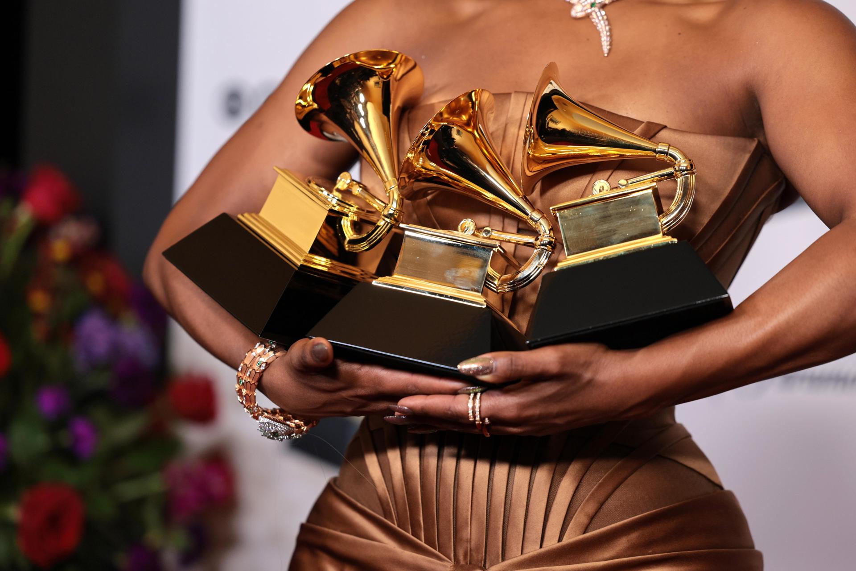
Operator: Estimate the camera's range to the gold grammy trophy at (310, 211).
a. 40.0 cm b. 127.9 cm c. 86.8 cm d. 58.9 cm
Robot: c. 86.8 cm
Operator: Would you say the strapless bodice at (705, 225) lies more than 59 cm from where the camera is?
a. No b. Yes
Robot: b. Yes
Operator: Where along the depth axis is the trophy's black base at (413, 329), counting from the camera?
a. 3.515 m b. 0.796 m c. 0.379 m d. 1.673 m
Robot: b. 0.796 m
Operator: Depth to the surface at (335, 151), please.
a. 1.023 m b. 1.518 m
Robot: a. 1.023 m
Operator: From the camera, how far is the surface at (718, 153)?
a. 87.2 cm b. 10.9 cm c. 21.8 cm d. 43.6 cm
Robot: a. 87.2 cm
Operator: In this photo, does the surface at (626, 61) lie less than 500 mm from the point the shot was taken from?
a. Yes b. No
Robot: b. No
